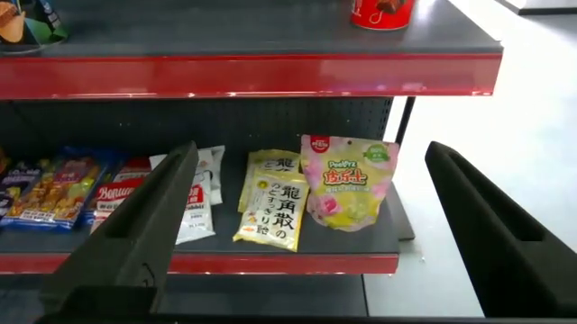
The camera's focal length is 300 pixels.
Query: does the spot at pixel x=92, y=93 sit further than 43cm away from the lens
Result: No.
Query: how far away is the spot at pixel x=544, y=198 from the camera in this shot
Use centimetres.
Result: 131.6cm.
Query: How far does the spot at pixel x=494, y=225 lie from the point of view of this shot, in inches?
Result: 3.3in.
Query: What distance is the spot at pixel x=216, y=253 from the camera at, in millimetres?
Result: 592mm.
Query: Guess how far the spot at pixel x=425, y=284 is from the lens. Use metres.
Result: 1.027m.
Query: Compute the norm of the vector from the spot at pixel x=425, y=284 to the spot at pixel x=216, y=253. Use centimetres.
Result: 78.7cm.
